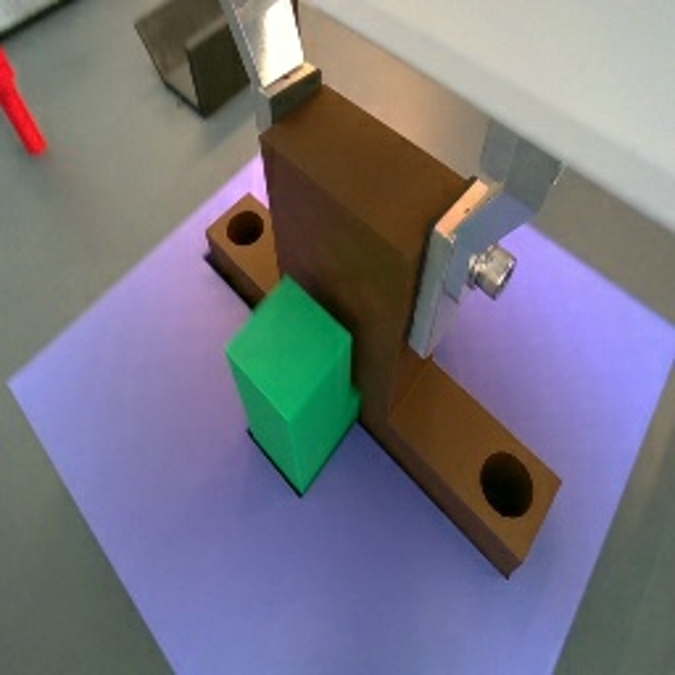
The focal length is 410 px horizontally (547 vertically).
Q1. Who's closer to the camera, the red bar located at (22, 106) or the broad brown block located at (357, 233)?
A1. broad brown block

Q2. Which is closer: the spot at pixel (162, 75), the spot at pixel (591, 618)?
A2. spot at pixel (591, 618)

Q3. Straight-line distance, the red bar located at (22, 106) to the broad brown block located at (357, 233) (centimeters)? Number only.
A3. 33.8

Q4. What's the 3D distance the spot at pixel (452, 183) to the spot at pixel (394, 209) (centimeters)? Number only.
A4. 2.0

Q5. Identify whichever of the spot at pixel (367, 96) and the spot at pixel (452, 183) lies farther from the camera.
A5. spot at pixel (367, 96)

